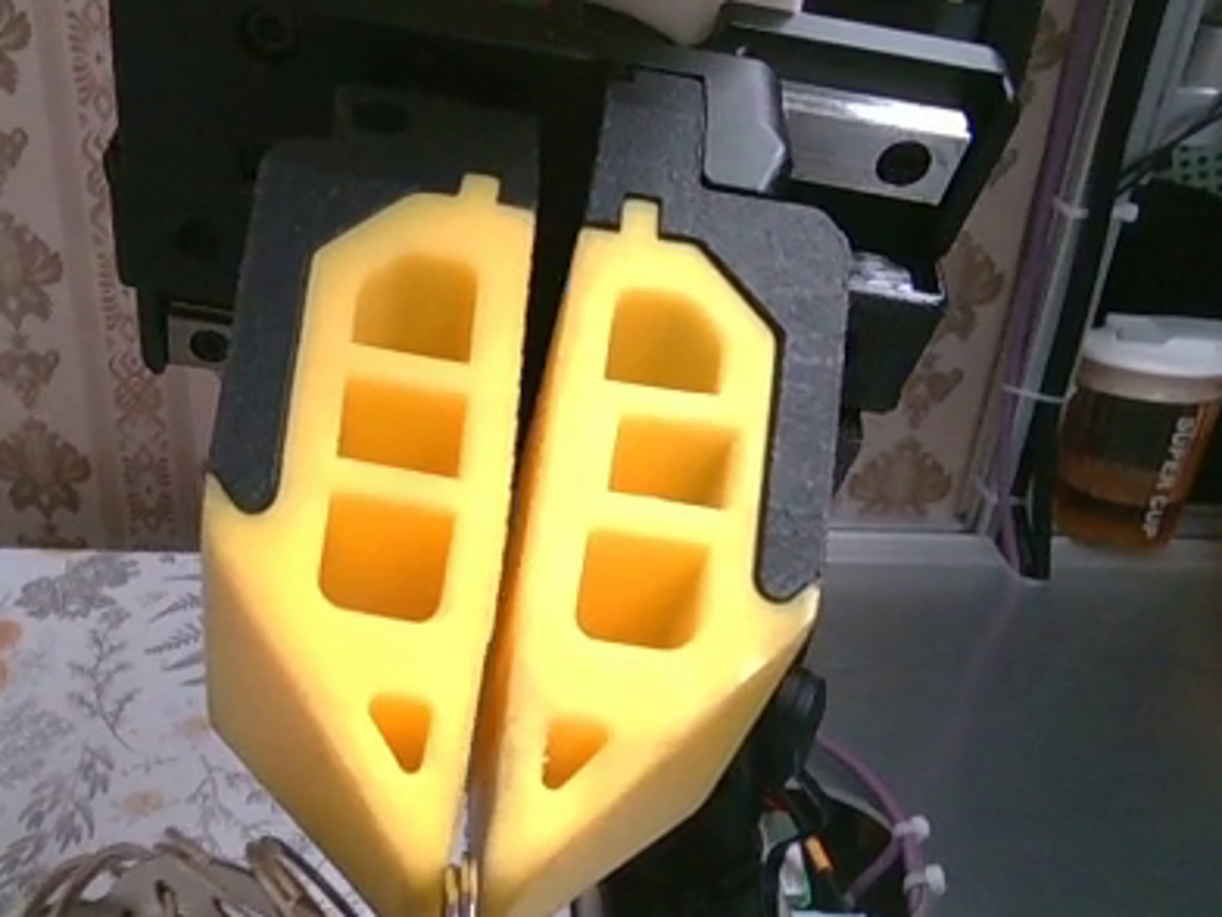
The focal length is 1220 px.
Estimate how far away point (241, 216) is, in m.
0.14
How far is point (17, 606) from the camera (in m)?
0.70
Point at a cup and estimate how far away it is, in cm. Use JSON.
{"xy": [1151, 388], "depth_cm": 71.1}
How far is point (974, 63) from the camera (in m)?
0.14
